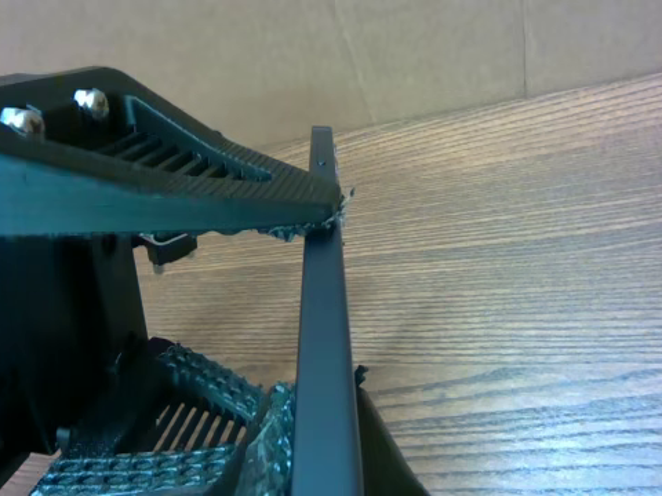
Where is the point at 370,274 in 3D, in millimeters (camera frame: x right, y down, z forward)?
(31, 21, 354)

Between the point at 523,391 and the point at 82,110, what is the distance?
26.3 cm

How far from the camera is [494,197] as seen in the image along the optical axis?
1.161 ft

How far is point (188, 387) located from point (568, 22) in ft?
1.25

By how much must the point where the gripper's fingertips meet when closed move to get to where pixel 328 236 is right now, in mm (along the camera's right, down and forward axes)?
(0, -37, 3)

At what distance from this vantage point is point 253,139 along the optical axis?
50.3cm

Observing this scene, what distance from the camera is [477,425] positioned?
0.860 ft

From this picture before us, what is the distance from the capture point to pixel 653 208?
30.1 centimetres

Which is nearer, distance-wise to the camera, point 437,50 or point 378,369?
point 378,369

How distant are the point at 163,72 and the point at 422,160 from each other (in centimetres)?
27.5

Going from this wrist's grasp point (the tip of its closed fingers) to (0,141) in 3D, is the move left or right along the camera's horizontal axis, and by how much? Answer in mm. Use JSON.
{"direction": "left", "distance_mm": 56}

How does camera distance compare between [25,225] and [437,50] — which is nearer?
[25,225]

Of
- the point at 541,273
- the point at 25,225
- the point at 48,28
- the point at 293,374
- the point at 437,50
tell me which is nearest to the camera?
the point at 25,225

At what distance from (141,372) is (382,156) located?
1.063 feet

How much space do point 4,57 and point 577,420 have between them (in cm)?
60.4

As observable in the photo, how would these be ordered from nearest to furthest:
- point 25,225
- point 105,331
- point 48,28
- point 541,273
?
point 25,225 → point 105,331 → point 541,273 → point 48,28

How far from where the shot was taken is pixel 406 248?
0.36m

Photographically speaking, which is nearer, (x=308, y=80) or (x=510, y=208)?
(x=510, y=208)

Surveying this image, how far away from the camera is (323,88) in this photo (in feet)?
1.43

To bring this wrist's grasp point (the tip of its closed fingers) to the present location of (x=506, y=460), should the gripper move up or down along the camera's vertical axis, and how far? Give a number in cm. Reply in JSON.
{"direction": "down", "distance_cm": 8.3}

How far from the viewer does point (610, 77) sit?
0.38 meters

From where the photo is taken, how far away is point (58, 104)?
0.10m

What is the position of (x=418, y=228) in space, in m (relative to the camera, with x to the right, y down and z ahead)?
(0.071, -0.016, 0.364)

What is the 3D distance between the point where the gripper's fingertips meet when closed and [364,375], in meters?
0.22

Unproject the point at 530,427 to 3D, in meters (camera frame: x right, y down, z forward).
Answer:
(0.113, 0.102, 0.251)

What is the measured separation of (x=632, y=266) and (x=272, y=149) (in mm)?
357

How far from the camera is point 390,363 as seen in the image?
0.30 meters
